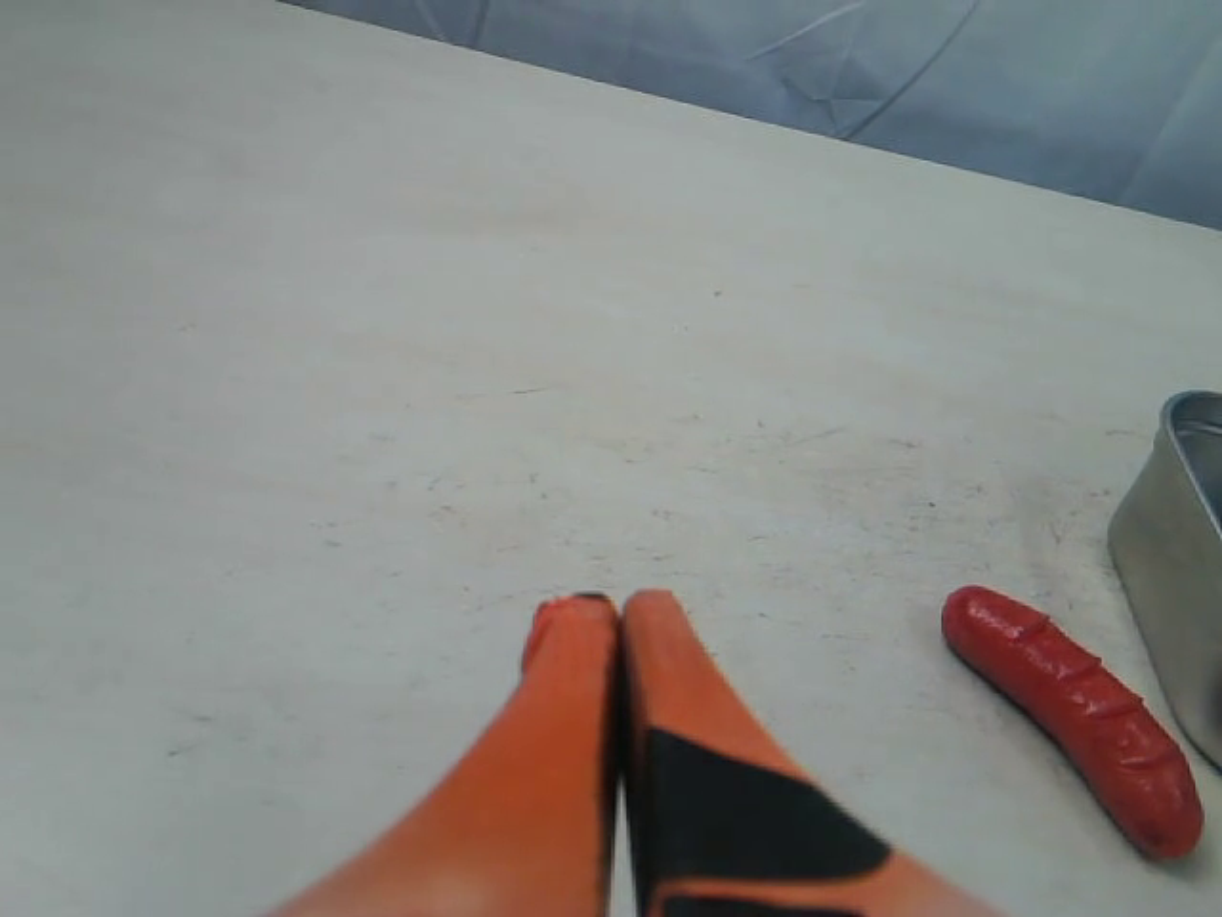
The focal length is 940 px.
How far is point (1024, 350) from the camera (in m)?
0.49
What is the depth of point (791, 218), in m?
0.55
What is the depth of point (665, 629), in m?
0.10
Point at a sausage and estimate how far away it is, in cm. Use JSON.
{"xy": [1135, 768], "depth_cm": 27.6}
